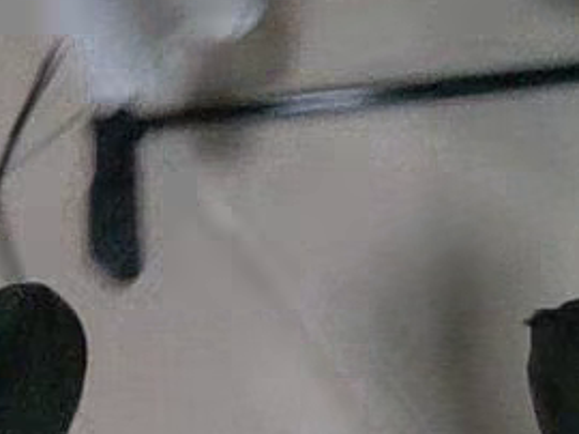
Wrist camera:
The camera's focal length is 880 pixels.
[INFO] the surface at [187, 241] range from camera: 688 mm
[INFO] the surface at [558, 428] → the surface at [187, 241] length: 600 mm
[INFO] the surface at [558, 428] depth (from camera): 99 mm
